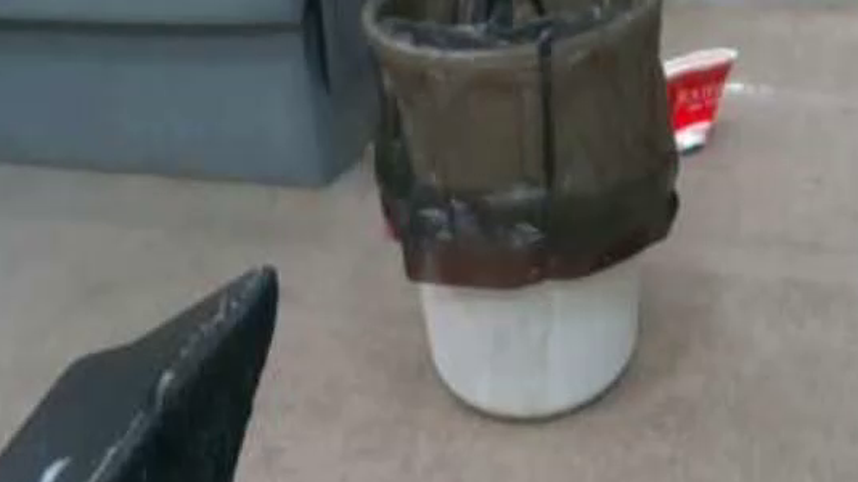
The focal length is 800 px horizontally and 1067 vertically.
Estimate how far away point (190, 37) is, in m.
0.990
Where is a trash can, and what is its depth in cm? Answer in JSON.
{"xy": [526, 158], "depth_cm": 55.3}
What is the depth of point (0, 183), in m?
1.130
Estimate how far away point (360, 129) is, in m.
1.052
